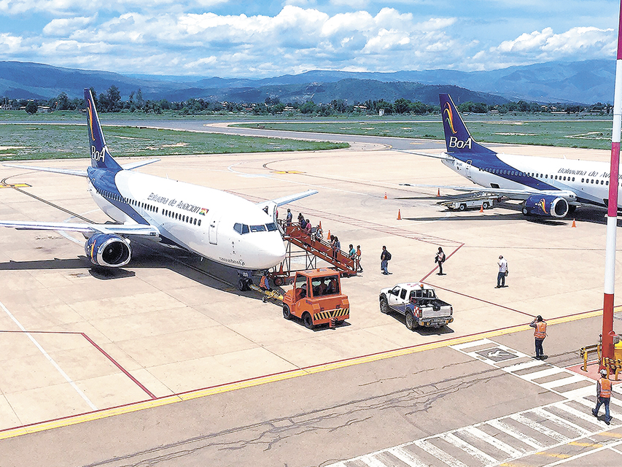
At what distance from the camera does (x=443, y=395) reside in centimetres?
2193

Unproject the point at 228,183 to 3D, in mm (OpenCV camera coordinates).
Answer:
(-8608, -5235, 77171)

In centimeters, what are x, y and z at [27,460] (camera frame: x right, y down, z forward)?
(-697, 557, 1836)

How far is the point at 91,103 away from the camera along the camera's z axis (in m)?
50.2

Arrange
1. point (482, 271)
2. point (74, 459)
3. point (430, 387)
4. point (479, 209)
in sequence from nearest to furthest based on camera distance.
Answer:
point (74, 459), point (430, 387), point (482, 271), point (479, 209)

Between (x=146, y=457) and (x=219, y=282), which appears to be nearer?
(x=146, y=457)

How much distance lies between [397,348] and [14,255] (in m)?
25.8

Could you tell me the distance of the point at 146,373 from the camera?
2421cm

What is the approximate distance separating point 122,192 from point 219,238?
12.0m

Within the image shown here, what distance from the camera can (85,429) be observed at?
792 inches

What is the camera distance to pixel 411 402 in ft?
70.5

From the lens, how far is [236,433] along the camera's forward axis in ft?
64.7

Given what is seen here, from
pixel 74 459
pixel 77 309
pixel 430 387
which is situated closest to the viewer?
pixel 74 459

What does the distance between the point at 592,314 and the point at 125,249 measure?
2222 cm

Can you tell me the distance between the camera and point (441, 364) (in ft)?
80.9

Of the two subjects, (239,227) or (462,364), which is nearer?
(462,364)

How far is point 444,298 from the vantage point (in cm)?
3303

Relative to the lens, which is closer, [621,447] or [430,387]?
[621,447]

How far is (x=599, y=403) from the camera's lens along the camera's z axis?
19.9m

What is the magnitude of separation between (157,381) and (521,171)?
41.0 m

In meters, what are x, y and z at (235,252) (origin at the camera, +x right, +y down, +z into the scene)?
(-3.35, 0.86, 32.94)

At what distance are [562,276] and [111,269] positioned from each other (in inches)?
918

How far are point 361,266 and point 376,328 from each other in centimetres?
1067
